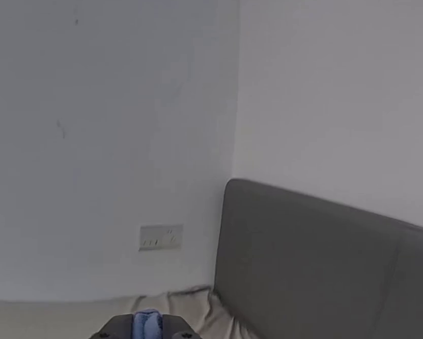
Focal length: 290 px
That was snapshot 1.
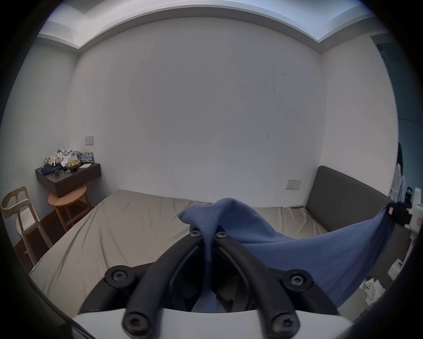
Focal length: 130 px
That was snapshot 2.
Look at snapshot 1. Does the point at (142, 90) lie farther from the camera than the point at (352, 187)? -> Yep.
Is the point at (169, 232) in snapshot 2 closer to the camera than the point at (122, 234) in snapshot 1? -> Yep.
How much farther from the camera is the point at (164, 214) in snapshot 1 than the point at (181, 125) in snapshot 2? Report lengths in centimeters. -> 17.3 centimetres.
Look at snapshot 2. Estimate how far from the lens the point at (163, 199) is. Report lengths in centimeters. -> Approximately 104.4 centimetres.
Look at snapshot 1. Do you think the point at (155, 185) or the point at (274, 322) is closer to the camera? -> The point at (274, 322).
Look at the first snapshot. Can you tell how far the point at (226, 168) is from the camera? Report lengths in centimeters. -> Approximately 120.4 centimetres.
